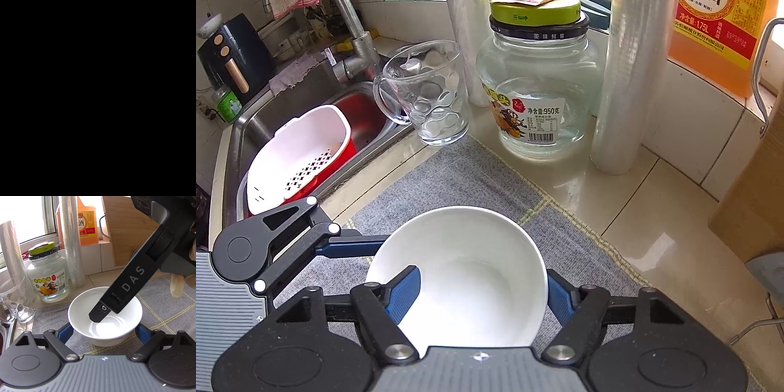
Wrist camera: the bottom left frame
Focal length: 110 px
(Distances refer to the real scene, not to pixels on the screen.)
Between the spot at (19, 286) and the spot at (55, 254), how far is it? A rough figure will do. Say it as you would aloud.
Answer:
Twelve centimetres.
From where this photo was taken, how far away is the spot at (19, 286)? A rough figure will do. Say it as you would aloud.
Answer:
Nineteen centimetres.
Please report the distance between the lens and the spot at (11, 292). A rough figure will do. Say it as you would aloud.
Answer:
Eighteen centimetres.
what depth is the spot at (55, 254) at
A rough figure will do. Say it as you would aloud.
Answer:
Twenty-five centimetres.
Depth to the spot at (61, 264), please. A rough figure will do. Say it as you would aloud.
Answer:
Twenty-six centimetres.
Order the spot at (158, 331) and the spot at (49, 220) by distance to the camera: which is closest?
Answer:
The spot at (158, 331).
